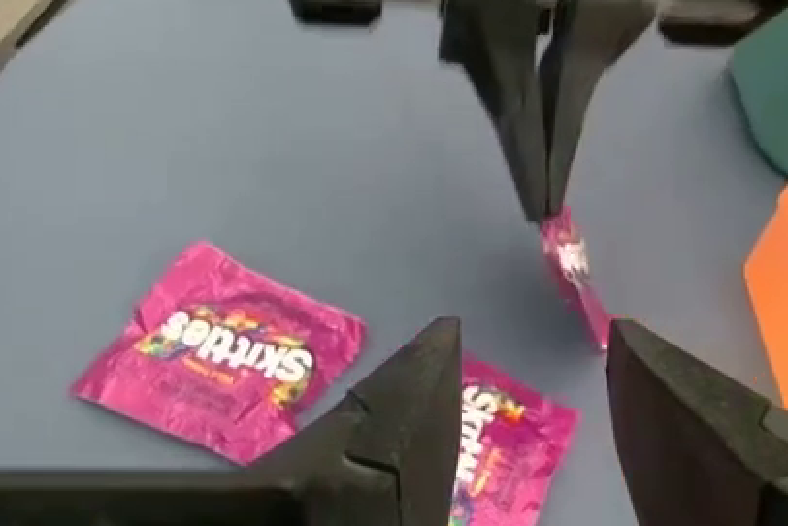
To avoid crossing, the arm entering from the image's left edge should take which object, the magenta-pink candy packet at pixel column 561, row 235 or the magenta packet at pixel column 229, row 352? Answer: The magenta packet.
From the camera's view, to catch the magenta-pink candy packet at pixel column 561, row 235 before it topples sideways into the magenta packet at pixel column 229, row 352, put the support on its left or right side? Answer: Left.
